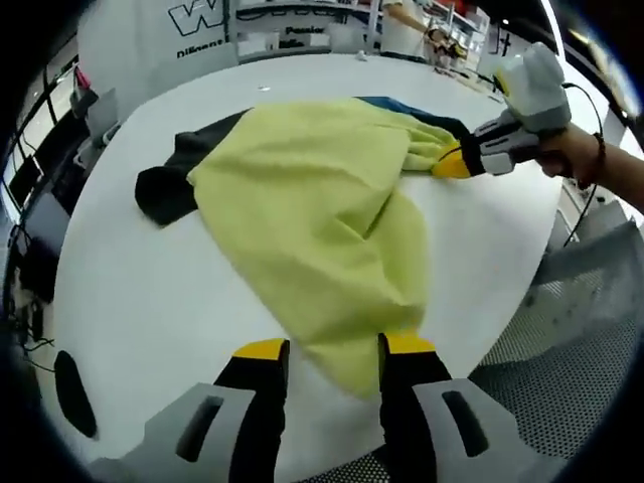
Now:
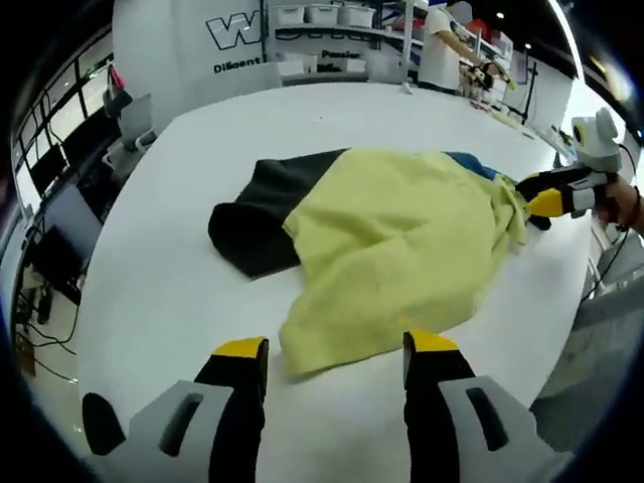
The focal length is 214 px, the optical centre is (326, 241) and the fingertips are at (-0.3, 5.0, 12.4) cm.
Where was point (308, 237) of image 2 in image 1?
[204, 185]
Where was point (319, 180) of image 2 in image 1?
[223, 140]
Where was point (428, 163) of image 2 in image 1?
[334, 107]
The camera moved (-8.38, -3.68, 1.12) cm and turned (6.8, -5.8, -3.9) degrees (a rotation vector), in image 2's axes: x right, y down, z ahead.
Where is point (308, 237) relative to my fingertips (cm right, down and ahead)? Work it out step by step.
Match in image 1: (204, 185)
Lens distortion: too large to triangulate
Depth by eye ≈ 18.6 cm
Right of the camera = (x - centre x) * depth / focal length = (308 - 326) * 18.6 / 214 = -1.6 cm
Down from the camera = (y - centre y) * depth / focal length = (237 - 241) * 18.6 / 214 = -0.3 cm
Offset = (right, down, depth) - fingertips = (-1.6, -0.3, 18.6) - (-0.3, 5.0, 12.4) = (-1.3, -5.3, 6.2) cm
If I closed now, would that point be between the fingertips? no
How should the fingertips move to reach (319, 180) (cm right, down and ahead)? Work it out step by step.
Match in image 1: (223, 140)
Lens distortion: too large to triangulate
Depth by eye ≈ 23.7 cm
Right of the camera ≈ -0.9 cm
Down from the camera ≈ -6.9 cm
Offset = (right, down, depth) - fingertips = (-0.9, -6.9, 23.7) - (-0.3, 5.0, 12.4) = (-0.6, -11.9, 11.3) cm
If I closed now, would that point be between the fingertips? no
